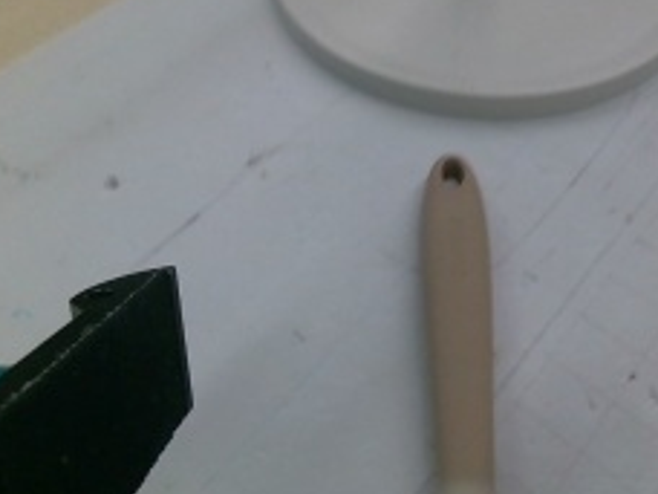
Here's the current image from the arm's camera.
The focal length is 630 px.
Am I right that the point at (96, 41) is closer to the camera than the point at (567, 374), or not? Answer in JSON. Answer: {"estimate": false}
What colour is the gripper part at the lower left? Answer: Very dark green, nearly black
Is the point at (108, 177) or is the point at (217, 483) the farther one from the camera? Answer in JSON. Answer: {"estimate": "point at (108, 177)"}
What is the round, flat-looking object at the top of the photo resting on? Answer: It is resting on a scuffed, pale surface.
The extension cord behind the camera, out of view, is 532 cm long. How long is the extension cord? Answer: 532 cm
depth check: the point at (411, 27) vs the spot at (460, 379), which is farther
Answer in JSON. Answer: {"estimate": "point at (411, 27)"}
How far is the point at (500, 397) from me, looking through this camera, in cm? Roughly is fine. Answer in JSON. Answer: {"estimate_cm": 19}
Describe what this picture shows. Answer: A utensil with a beige handle lies on a marked white surface near the edge of a round pale object, with a dark gripper part at the lower left.
